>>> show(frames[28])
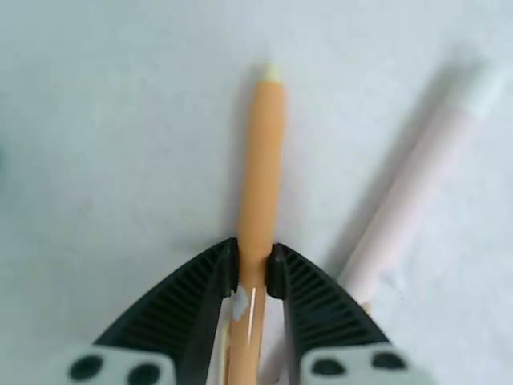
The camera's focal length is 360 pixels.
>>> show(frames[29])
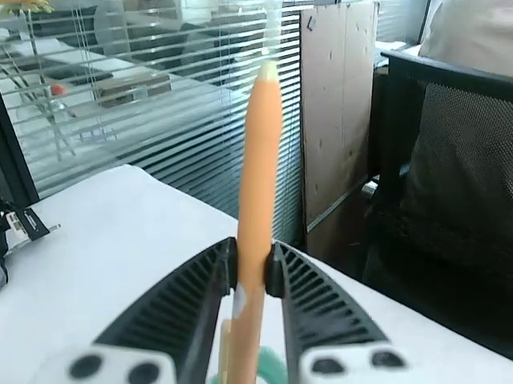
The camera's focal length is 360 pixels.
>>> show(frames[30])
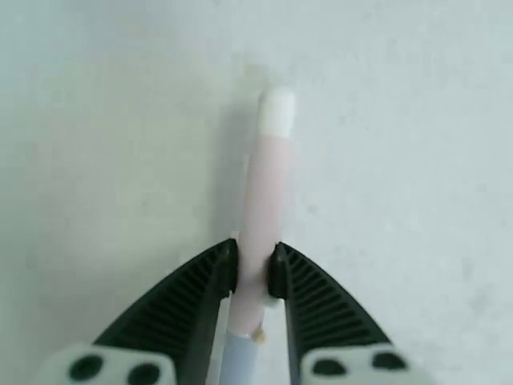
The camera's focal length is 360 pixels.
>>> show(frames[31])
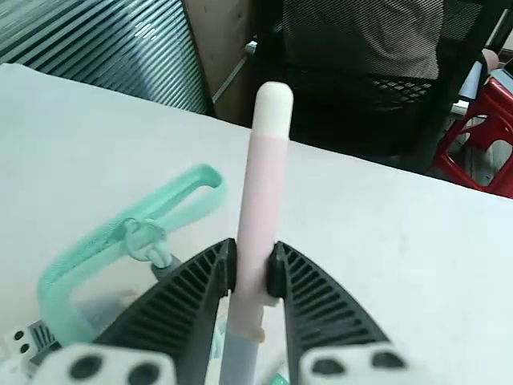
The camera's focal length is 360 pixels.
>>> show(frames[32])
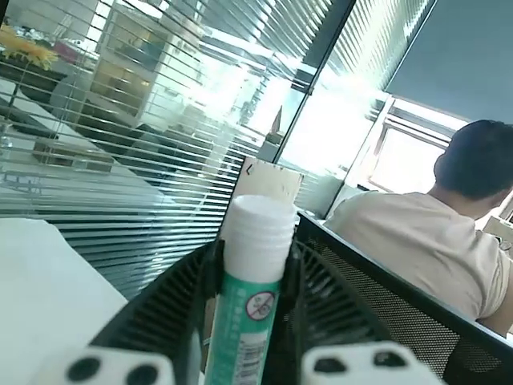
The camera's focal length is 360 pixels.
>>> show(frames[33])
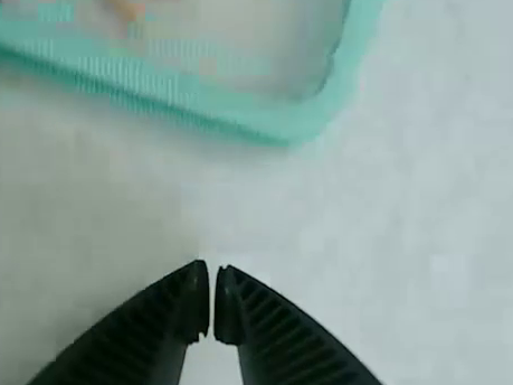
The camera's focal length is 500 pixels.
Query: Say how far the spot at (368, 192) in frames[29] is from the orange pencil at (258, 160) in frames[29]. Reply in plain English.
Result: 62 cm
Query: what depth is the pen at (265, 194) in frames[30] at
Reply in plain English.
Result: 12 cm from the camera.
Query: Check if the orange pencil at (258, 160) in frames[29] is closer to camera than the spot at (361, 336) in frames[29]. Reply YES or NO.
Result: NO
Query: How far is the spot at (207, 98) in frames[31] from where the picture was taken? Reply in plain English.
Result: Looks like 116 cm.
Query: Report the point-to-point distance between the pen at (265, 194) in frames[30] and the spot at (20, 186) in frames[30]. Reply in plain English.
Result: Close to 10 cm.
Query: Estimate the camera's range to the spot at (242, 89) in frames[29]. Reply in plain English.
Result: The spot at (242, 89) in frames[29] sits about 84 cm away.
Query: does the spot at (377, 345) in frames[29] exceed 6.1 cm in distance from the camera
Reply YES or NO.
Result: YES
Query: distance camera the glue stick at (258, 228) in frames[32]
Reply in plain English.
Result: Roughly 12 cm from the viewpoint.
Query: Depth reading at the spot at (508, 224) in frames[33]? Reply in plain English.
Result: The depth is 17 cm.
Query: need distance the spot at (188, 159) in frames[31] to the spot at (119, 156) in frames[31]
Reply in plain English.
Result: About 10 cm.
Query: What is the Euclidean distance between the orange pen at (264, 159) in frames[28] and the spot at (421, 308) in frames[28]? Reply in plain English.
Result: I get 7 cm.
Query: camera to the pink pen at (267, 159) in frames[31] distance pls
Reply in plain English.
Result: It's about 13 cm away.
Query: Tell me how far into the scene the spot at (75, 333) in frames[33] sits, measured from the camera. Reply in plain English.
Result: Depth: 14 cm.
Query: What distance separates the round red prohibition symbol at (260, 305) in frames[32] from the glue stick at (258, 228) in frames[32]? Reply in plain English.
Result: ~3 cm
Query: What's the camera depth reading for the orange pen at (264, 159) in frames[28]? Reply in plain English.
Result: Around 11 cm.
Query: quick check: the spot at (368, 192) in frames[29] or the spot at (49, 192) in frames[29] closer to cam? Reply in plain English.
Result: The spot at (49, 192) in frames[29] is the nearer one.
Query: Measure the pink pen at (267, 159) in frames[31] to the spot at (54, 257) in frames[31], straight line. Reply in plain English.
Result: Best guess: 40 cm.
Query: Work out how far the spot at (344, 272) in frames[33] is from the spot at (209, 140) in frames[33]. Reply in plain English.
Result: About 6 cm apart.
